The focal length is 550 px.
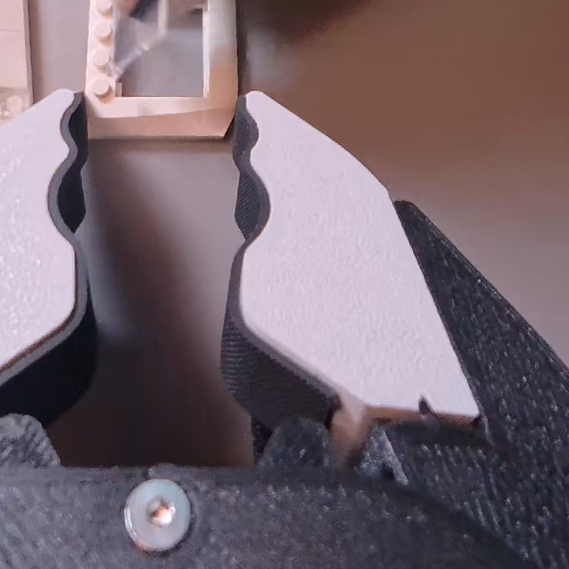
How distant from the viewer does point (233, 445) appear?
0.141 meters

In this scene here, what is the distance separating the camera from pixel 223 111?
13.8cm

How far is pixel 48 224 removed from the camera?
8.2 centimetres

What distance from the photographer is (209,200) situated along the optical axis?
14.0 cm

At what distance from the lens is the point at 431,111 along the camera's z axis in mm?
152

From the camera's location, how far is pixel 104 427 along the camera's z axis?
0.443ft

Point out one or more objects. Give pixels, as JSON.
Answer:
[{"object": "thin clear panel", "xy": [135, 43]}]
